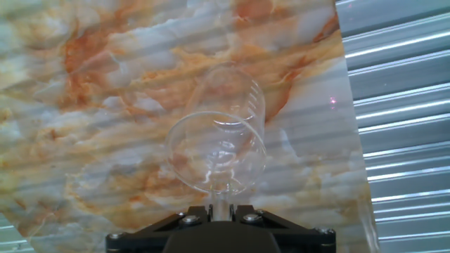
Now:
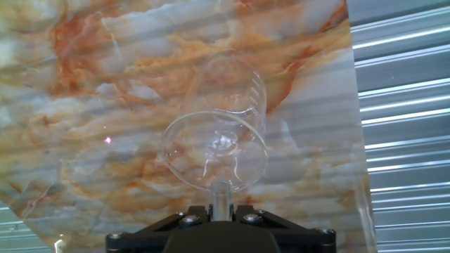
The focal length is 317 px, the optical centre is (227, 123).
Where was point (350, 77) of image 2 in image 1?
[344, 84]
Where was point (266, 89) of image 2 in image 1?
[265, 98]
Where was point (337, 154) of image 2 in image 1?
[336, 162]
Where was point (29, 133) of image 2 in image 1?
[37, 148]
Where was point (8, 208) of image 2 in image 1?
[13, 226]
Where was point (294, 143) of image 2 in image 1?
[293, 151]
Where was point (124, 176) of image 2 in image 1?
[128, 190]
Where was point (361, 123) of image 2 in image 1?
[357, 130]
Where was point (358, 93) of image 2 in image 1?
[354, 101]
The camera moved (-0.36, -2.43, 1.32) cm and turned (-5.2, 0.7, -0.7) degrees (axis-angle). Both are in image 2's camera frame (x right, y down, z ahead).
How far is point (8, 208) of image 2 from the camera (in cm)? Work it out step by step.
In image 1: (13, 226)
Lens distortion: small
With the camera's turn undone = (13, 226) rotated by (5.2, -0.7, 0.7) degrees = (12, 193)
Parallax in y = 193 − 208 = -15 px
Pixels from centre = 193 − 123 = 70 px
Depth = (focal length × move down − pixels from centre × move ahead) / parallax = (317 × (-2.43) − 70 × 1.32) / (-15) = (-770.31 − 92.4) / (-15) = -862.71 / (-15) = 57.5 cm
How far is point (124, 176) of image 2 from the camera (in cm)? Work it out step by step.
In image 1: (128, 190)
Lens distortion: small
With the camera's turn undone = (128, 190) rotated by (5.2, -0.7, 0.7) degrees = (125, 159)
Parallax in y = 159 − 176 = -17 px
Pixels from centre = 159 − 123 = 36 px
Depth = (focal length × move down − pixels from centre × move ahead) / parallax = (317 × (-2.43) − 36 × 1.32) / (-17) = (-770.31 − 47.52) / (-17) = -817.83 / (-17) = 48.1 cm
